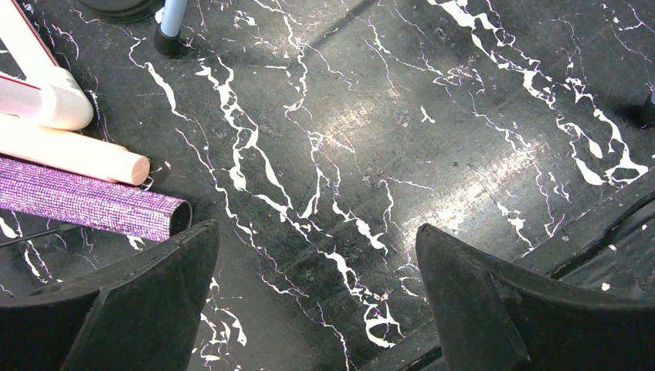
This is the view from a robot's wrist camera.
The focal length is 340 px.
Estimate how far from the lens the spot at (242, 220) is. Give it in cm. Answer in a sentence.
The spot at (242, 220) appears at a camera distance of 28.0cm.
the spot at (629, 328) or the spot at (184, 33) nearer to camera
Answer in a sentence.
In the depth comparison of the spot at (629, 328) and the spot at (184, 33), the closer one is the spot at (629, 328).
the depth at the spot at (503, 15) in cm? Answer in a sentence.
In this image, the depth of the spot at (503, 15) is roughly 25.5cm.
